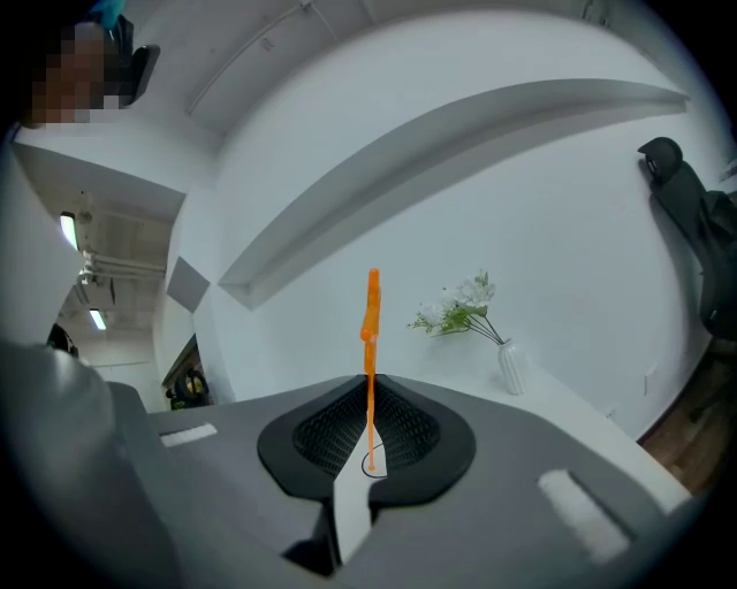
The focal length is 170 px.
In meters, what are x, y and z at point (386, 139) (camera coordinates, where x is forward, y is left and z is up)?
(0.406, -0.048, 0.437)

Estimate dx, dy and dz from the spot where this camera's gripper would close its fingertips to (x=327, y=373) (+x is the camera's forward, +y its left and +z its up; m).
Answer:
(0.489, 0.147, -0.249)

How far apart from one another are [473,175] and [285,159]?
0.687 meters

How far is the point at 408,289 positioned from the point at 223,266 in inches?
31.77

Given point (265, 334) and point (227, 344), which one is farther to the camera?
point (265, 334)

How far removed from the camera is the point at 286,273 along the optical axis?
0.711m

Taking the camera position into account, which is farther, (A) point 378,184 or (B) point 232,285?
(B) point 232,285

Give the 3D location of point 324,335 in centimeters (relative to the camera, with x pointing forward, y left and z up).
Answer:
(61.1, 16.5, -16.0)

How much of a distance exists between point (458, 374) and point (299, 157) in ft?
2.892

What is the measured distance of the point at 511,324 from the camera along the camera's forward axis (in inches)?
15.12

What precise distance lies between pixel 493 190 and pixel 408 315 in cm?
46.6

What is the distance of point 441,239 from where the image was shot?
47.5cm

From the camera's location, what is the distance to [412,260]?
505 mm

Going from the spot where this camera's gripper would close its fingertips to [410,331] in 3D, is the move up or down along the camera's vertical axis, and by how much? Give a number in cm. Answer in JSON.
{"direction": "down", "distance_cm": 6.6}

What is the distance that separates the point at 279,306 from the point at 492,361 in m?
0.808

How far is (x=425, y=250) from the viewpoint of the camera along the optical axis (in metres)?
0.492

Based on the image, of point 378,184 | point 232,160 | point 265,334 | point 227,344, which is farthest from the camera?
point 232,160

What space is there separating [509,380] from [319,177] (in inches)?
28.66

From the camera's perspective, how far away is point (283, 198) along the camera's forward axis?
51.8 cm

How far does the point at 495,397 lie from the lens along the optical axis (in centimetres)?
32.2

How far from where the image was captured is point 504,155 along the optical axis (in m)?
0.397

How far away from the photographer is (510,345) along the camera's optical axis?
0.303 m

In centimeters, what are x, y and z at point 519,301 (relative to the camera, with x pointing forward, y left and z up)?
(38.0, -40.2, -2.9)

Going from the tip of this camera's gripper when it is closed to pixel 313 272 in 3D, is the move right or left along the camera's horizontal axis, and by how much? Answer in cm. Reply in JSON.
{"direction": "left", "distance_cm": 20.8}

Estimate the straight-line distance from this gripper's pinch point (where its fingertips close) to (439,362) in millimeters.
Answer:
430

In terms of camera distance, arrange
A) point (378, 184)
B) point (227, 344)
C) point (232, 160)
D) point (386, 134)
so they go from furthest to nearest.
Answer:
point (232, 160) > point (227, 344) > point (378, 184) > point (386, 134)
